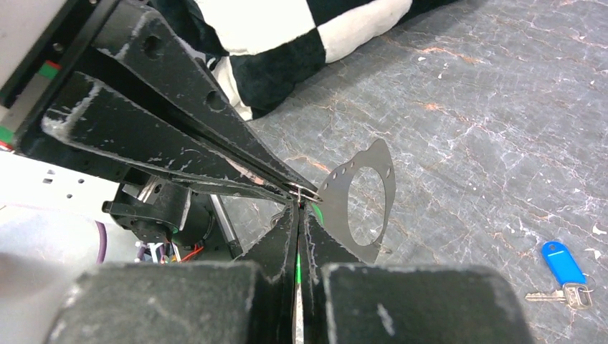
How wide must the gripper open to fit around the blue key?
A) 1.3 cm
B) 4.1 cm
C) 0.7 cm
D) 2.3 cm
D)
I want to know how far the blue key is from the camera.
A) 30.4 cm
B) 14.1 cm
A)
